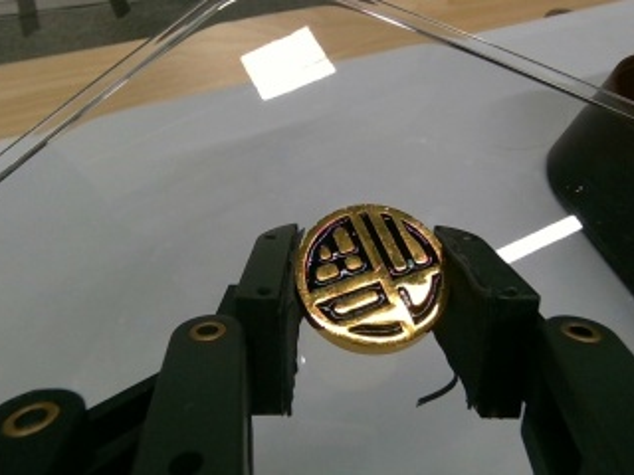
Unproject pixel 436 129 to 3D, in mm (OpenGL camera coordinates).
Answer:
(74, 67, -264)

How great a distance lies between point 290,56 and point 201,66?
0.06 metres

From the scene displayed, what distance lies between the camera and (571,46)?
32.4 cm

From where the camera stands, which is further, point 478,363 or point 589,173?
point 589,173

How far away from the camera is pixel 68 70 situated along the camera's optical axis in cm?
26.7

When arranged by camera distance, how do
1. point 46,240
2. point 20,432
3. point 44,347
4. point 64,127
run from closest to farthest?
point 20,432, point 44,347, point 46,240, point 64,127

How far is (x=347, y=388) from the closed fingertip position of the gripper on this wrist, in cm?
9.2

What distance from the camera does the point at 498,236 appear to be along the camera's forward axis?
22.9 cm

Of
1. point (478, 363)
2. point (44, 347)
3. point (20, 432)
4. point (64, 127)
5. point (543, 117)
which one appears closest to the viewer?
point (20, 432)

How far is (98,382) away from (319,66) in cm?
22.4

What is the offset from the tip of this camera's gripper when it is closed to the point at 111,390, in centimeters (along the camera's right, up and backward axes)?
(-9.7, -5.6, -6.5)

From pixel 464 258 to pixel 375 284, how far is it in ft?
0.06

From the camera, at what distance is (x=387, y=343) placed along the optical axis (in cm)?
8.3

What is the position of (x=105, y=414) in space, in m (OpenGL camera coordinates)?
(-0.031, -0.026, -0.064)

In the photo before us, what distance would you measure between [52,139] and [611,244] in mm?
308

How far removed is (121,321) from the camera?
0.19m

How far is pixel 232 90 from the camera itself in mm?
267

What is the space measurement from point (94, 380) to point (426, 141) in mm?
213

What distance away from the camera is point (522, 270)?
0.22 m

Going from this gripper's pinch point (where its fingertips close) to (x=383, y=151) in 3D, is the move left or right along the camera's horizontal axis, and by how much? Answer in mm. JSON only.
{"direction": "right", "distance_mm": 26}

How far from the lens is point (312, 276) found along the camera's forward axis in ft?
0.30

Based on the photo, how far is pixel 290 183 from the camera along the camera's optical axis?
0.772 ft

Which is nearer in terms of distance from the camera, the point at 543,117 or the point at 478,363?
the point at 478,363

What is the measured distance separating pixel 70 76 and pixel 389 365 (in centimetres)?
25.0

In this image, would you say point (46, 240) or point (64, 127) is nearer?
point (46, 240)

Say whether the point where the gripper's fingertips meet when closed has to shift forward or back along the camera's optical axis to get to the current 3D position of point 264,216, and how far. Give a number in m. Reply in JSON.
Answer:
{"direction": "forward", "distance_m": 0.111}

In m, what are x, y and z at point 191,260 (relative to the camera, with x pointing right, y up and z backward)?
(-0.060, -0.011, -0.209)
